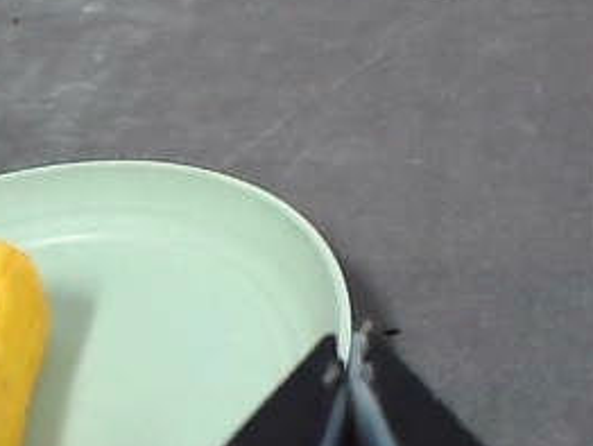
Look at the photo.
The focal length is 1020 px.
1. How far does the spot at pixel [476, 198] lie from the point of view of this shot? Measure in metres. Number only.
0.367
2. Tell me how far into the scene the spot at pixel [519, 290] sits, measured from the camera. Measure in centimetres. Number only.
32.4
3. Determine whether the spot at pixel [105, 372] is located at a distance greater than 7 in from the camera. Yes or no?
Yes.
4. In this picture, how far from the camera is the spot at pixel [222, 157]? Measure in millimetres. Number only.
414
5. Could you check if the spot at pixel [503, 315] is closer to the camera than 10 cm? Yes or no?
No.
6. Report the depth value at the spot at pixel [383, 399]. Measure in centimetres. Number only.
10.9
